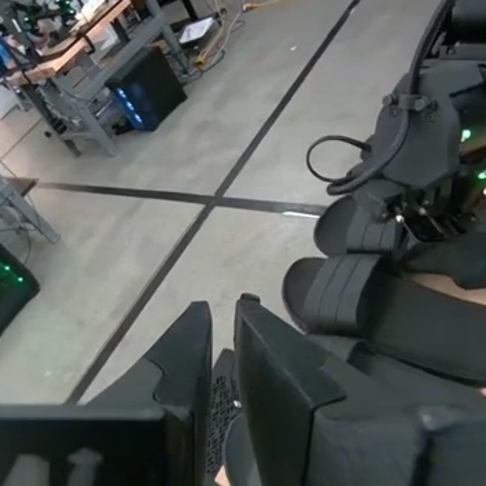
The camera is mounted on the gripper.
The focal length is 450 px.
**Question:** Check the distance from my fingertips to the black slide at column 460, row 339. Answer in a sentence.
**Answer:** The black slide at column 460, row 339 lies roughly 398 mm from the fingertips.

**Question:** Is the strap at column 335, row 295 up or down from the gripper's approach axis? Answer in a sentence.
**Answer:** In the gripper's frame, pointing straight at the strap at column 335, row 295 requires the gripper to move down.

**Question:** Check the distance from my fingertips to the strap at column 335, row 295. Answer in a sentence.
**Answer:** The strap at column 335, row 295 lies roughly 402 mm from the fingertips.

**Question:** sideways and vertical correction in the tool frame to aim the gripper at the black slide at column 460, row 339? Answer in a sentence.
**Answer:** To line the gripper up with the black slide at column 460, row 339 in its own frame, it should move 247 mm right and 170 mm down.

